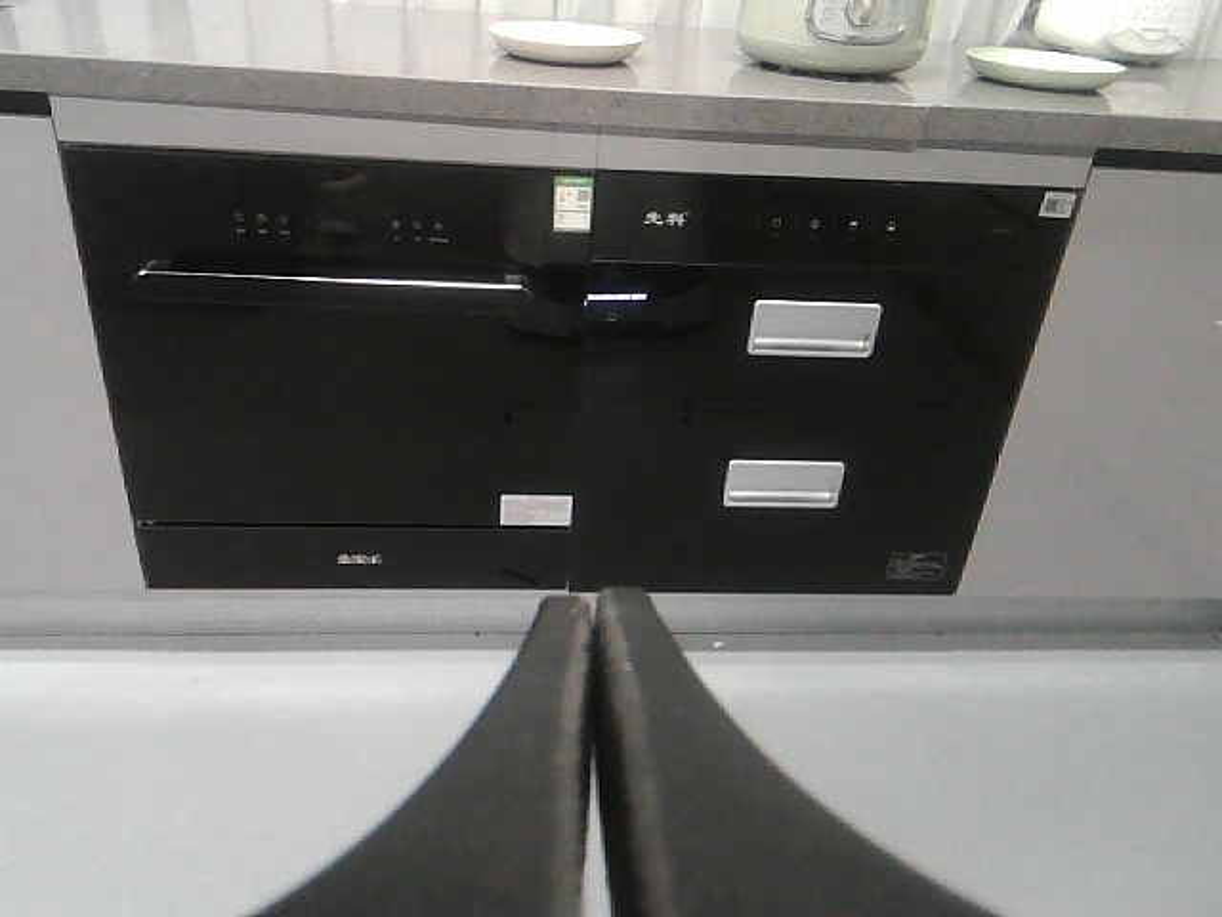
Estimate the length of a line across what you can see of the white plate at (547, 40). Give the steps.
True size ≈ 17.0 cm
Endpoints: (494, 38), (637, 46)
Apparent size = √((637 - 494)² + (46 - 38)²) = 143 px
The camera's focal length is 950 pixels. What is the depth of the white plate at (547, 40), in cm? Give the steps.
Depth = focal length × true size / apparent size = 950 × 17.0 / 143 = 112.9 cm
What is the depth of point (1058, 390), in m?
1.26
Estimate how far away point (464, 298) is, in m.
1.12
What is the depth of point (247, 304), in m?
1.11
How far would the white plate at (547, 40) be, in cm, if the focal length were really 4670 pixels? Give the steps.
Depth = focal length × true size / apparent size = 4670 × 17.0 / 143 = 555.2 cm
